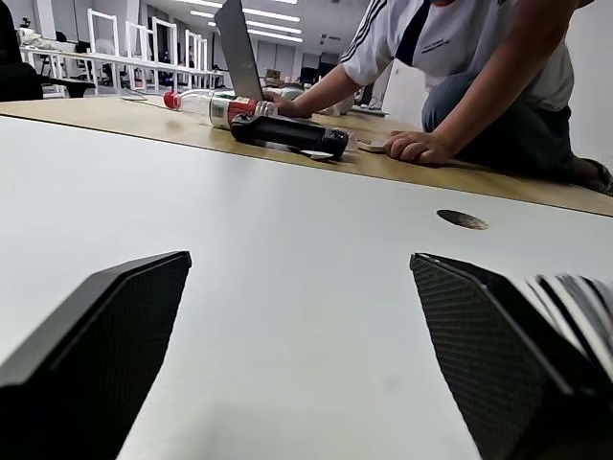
The camera is separated from the surface at <204, 446> by 91 millimetres.
The real-world distance between the surface at <383, 42> and the surface at <356, 161> is approximately 586 millimetres.
The surface at <512, 198> has a depth from the camera of 447 millimetres.
The surface at <121, 275> has a depth from the camera of 67 millimetres.
The surface at <441, 280> is at a depth of 82 millimetres.
Of the two, the surface at <356, 161> and the surface at <383, 42>, the farther is the surface at <383, 42>.
